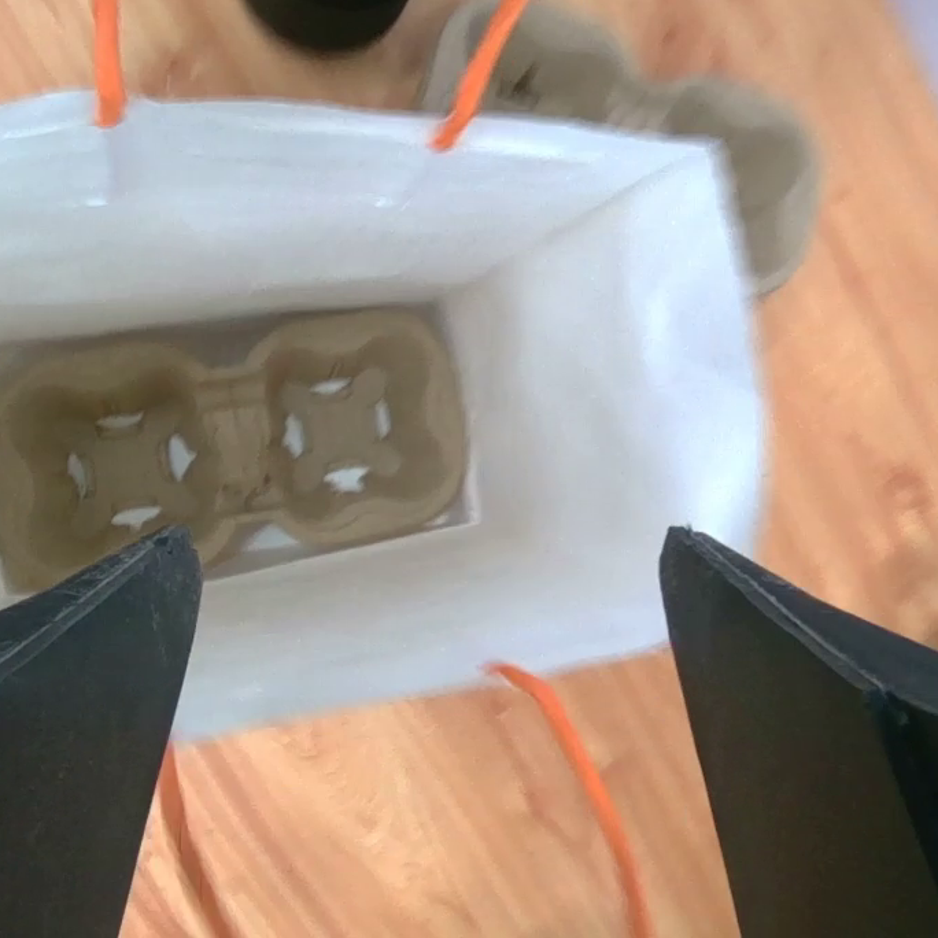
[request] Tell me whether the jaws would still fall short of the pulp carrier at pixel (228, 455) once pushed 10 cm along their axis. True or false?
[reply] true
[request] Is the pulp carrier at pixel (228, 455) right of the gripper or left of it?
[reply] left
